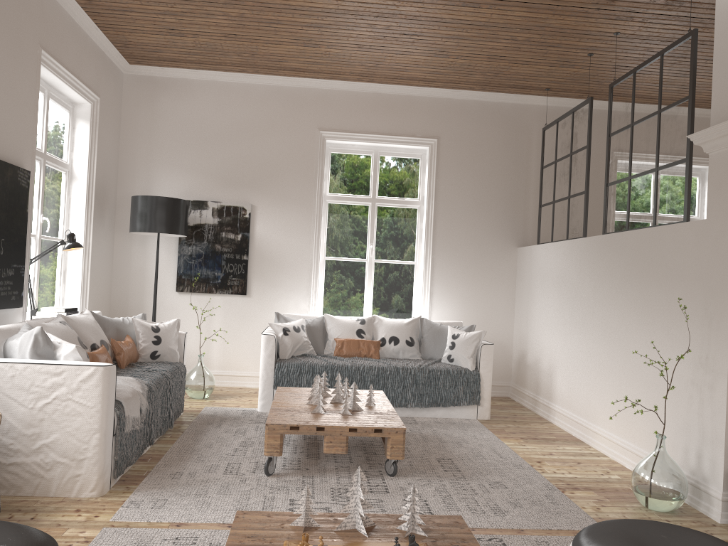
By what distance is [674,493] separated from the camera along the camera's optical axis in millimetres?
3164

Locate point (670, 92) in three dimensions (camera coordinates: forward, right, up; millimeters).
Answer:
(4023, 1953, 1150)

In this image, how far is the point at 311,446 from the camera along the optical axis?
4.15 metres

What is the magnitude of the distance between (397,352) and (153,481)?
8.87ft

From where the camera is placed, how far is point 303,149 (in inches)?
249

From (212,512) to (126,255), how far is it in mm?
3864

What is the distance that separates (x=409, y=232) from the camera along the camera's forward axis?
661cm

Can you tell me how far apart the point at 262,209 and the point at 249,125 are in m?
0.84

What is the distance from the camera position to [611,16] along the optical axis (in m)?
4.52

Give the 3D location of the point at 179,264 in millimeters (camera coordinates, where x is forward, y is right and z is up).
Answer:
(6174, -1807, 87)

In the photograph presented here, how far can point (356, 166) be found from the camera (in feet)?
21.6

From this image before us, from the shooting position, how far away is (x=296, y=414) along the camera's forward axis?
12.2 ft

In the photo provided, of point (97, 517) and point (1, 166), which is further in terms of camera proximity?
point (1, 166)

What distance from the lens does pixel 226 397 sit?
5655 millimetres

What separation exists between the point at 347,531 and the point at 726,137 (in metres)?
2.70

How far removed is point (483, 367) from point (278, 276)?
224cm

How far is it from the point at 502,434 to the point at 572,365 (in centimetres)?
81

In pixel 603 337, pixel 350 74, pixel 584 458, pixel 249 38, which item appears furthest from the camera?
pixel 350 74

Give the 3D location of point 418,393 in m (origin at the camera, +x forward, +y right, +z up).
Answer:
(5.19, 0.45, -0.99)

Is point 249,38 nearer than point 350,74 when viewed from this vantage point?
Yes

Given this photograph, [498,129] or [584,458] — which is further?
[498,129]

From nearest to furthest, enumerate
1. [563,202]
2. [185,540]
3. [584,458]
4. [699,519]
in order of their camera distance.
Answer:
[185,540] → [699,519] → [584,458] → [563,202]

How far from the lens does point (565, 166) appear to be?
5.66m
